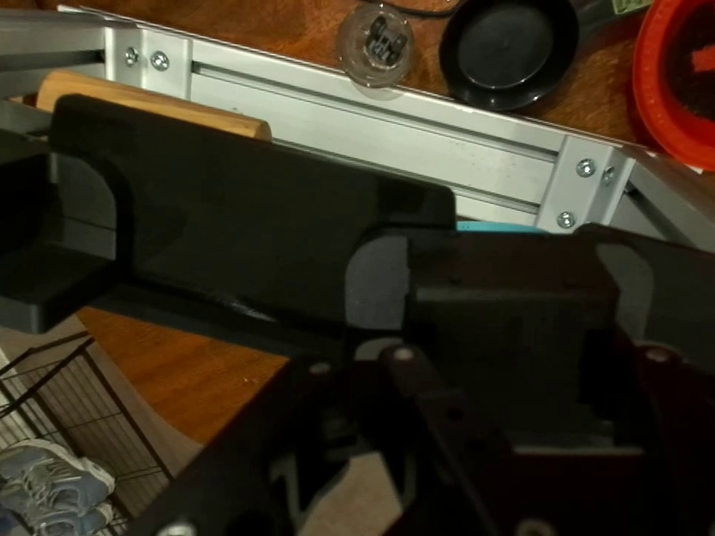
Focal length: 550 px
<question>What depth does the camera see the small black pan at 512,44 at, in inches? Reply in plain English.</question>
<answer>Depth: 15.3 inches.</answer>
<question>Along the viewing direction, how far away is the spot at pixel 27,62, in inches? Reply in plain English.</question>
<answer>Maybe 12.1 inches.</answer>
<question>closer to camera: the spot at pixel 567,66 or the spot at pixel 556,282? Reply in plain English.</question>
<answer>The spot at pixel 556,282 is closer.</answer>
<question>In terms of distance from the camera, does the spot at pixel 69,388 exceed the spot at pixel 293,228? Reply YES or NO.</question>
<answer>YES.</answer>
<question>Depth estimate for the spot at pixel 512,374, please. (Unit: inches) Reply in plain English.</question>
<answer>The spot at pixel 512,374 sits about 5.7 inches away.</answer>
<question>Kindly provide the distance between the small black pan at 512,44 and the spot at pixel 194,283. (Unit: inches) Reply in plain English.</question>
<answer>That's roughly 11.9 inches.</answer>
<question>Could you work out the distance between the spot at pixel 27,62 and the spot at pixel 556,282, in inches? Reply in plain English.</question>
<answer>Estimated: 12.0 inches.</answer>
<question>Check whether the distance from the camera to the spot at pixel 194,283 exceeds 5.6 inches. Reply YES or NO.</question>
<answer>YES.</answer>
